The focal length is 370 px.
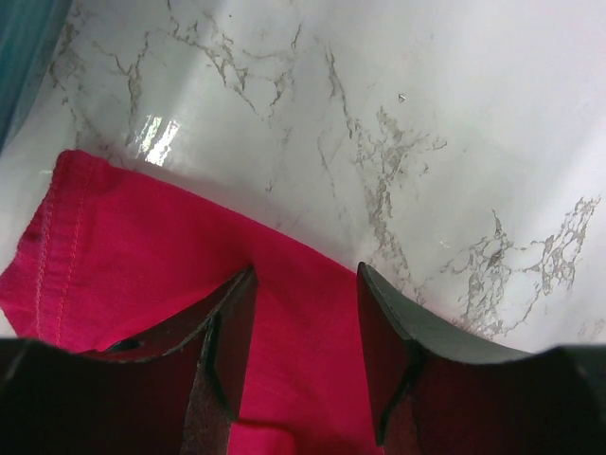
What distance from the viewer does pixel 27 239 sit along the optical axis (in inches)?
5.15

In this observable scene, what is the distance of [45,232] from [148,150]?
0.150ft

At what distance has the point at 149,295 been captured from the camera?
14.3 centimetres

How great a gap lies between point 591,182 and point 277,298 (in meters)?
0.155

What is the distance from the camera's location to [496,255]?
0.576ft

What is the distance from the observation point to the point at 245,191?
144mm

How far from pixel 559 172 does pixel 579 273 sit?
0.059 metres

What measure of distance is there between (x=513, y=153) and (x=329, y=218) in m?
0.086

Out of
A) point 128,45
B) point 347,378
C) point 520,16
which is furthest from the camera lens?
point 347,378

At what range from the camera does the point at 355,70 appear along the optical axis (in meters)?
0.137

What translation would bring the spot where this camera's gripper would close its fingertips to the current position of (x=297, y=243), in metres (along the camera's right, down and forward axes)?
(-0.003, -0.013, 0.003)

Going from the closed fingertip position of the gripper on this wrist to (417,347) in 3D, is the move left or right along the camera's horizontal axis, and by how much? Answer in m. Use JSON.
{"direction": "right", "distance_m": 0.023}

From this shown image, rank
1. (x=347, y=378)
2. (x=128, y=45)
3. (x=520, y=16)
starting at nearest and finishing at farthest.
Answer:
(x=128, y=45) < (x=520, y=16) < (x=347, y=378)

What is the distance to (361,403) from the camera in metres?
0.176

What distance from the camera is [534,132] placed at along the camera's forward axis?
6.23 inches

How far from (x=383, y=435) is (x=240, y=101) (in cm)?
11.6

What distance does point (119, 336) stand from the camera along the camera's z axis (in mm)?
146

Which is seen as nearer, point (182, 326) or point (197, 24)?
point (182, 326)

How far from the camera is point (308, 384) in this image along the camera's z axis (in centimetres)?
16.7

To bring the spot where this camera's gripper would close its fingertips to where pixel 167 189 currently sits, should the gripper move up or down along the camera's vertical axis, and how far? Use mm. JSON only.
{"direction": "up", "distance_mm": 33}

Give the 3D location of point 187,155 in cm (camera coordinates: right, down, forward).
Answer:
(-4.4, -2.7, 13.6)

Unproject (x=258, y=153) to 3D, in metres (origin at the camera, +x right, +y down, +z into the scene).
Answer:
(-0.019, -0.029, 0.140)

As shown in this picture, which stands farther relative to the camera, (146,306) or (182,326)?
(146,306)

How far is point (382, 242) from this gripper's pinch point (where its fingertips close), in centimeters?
3.8

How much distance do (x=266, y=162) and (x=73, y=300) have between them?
8.9 centimetres

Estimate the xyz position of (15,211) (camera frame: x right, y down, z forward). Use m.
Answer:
(-0.105, -0.006, 0.131)

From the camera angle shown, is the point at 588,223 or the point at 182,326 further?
the point at 588,223
